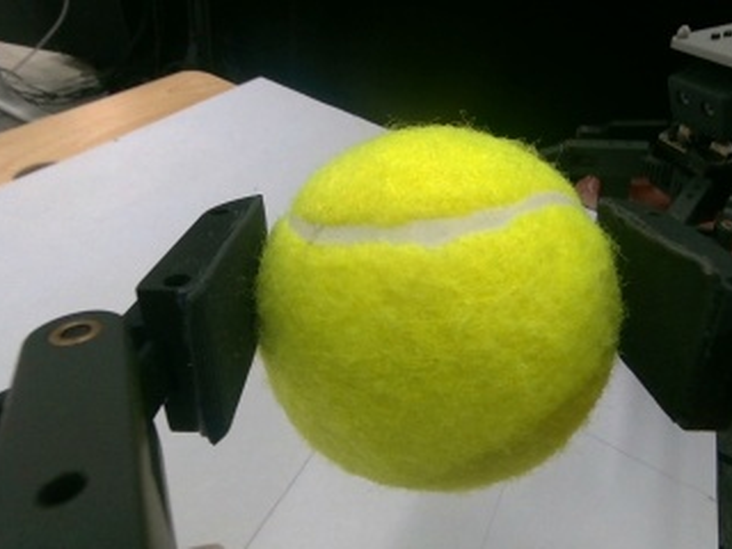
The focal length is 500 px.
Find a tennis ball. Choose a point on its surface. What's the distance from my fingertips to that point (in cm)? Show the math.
Where the fingertips would meet: at (419, 253), depth ≈ 10.8 cm
Tennis ball: at (440, 291), depth ≈ 5.7 cm
Forward = object depth - fingertip depth = 5.7 - 10.8 = -5.1 cm
Right of the fingertips ≈ 0.0 cm
Down from the fingertips ≈ 0.7 cm
Straight-line distance = √(forward² + right² + down²) = √((-5.1)² + 0.0² + 0.7²) = 5.1 cm
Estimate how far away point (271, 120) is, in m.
0.503
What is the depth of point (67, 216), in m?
0.342
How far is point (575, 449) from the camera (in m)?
0.278
